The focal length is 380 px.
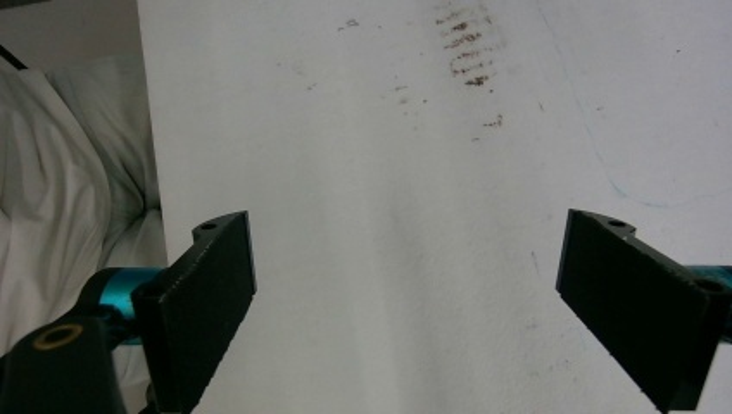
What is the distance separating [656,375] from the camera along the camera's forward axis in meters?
0.071

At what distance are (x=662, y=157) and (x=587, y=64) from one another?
0.264ft

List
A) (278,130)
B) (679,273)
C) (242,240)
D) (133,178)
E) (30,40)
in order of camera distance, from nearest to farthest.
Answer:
(679,273)
(242,240)
(278,130)
(133,178)
(30,40)

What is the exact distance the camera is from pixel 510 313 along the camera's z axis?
0.233 m

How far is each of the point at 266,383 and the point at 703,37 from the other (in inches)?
14.86

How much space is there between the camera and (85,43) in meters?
1.070

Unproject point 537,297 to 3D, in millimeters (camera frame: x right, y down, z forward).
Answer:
(108, 57, 234)

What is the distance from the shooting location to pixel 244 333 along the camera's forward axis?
24.1cm

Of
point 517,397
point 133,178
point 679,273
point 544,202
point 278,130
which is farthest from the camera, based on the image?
point 133,178

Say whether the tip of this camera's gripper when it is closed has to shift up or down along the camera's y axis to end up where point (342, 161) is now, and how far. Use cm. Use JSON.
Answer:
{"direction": "up", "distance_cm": 3.8}

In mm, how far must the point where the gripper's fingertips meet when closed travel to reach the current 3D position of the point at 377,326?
142

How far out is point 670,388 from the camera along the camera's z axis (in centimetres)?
6.8

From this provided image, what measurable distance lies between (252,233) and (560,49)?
253 mm

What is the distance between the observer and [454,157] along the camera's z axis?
0.838 ft

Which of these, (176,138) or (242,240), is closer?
(242,240)

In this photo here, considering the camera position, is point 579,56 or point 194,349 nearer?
point 194,349

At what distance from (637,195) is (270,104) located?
258 millimetres

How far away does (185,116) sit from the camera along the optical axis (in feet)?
0.902

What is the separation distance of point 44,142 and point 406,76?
13.72 inches

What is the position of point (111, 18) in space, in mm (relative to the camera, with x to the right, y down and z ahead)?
(-738, -547, 1081)

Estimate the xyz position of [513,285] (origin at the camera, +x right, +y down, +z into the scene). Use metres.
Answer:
(0.093, 0.050, 0.236)

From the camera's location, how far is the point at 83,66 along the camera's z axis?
420mm

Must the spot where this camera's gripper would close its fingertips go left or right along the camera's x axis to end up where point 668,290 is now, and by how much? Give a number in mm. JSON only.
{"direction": "right", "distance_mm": 46}

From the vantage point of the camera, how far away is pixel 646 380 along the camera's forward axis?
0.240 ft

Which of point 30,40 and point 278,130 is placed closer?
point 278,130

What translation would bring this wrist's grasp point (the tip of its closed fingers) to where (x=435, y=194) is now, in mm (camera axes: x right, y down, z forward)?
(38, -15, 139)

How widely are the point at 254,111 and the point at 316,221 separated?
9.5 cm
